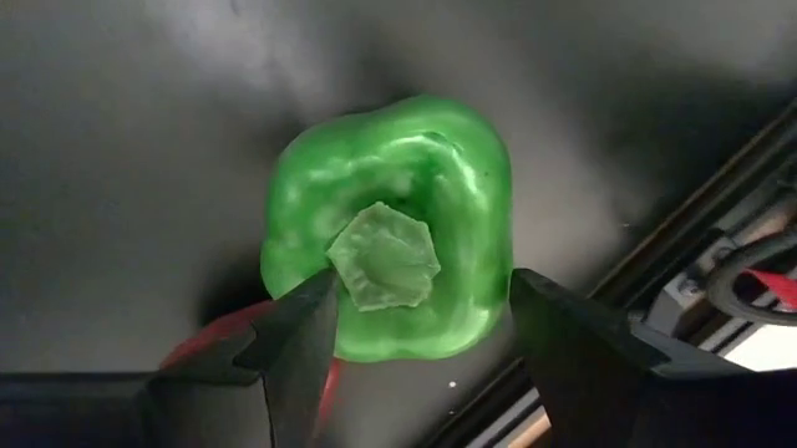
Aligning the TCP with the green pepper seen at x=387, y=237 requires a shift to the left.
